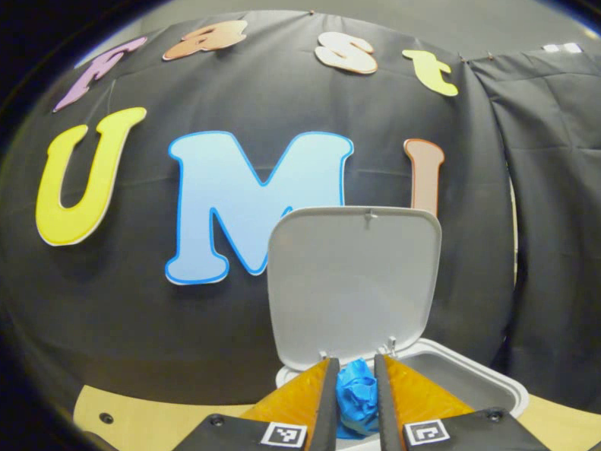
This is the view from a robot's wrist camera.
Would you say the point at (194, 408) sits under 240 mm away from the camera? (yes/no)
No.

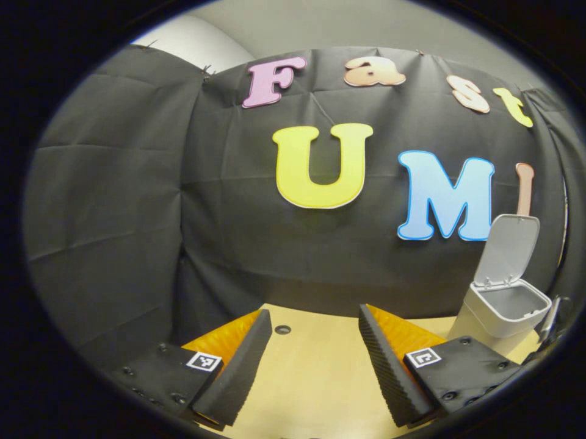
Would you say the point at (249, 280) sits under 400 mm away from the camera? (yes/no)
No.

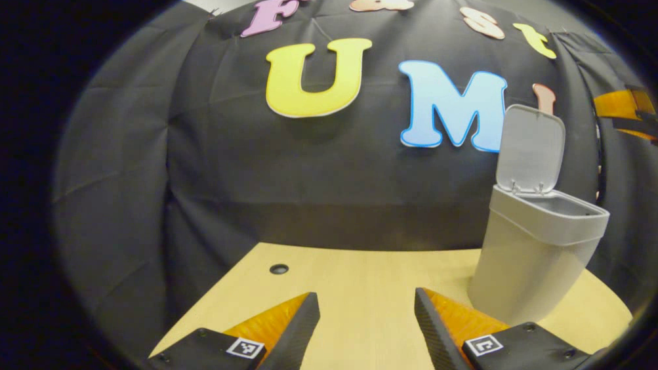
Would you say the point at (212, 153) sits under 1300 mm away from the camera? (yes/no)
Yes.

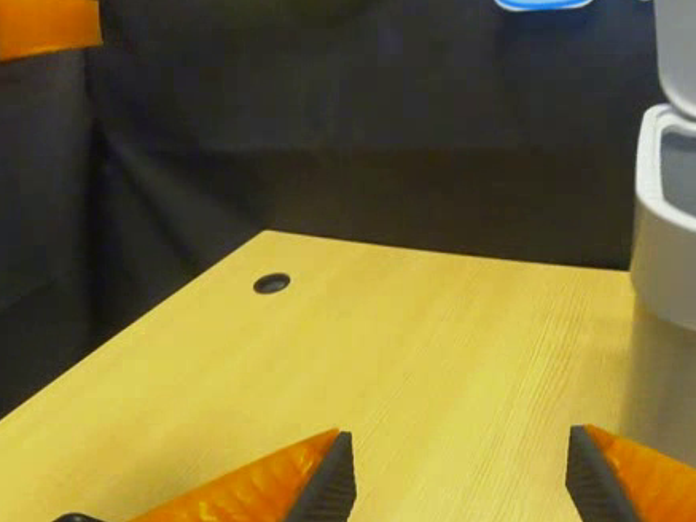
Would you say the point at (569, 40) sits under 200 mm away from the camera? (yes/no)
No.

